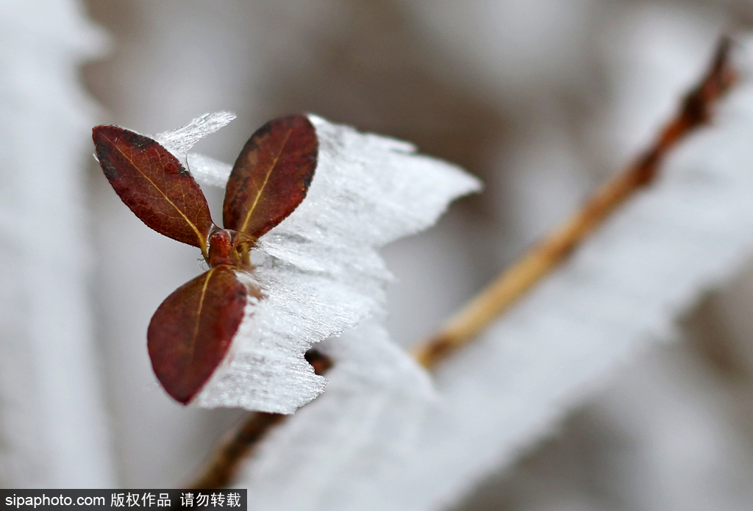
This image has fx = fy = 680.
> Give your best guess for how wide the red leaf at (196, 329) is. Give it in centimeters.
roughly 0.8 centimeters
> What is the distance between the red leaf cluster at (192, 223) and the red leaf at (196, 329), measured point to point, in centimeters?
roughly 1.5 centimeters
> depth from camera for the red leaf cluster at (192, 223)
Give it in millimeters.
roughly 80 millimeters
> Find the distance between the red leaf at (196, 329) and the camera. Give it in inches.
roughly 2.8 inches
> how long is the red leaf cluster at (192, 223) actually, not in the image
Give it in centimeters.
roughly 3.4 centimeters
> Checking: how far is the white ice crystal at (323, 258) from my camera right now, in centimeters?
roughly 8.9 centimeters
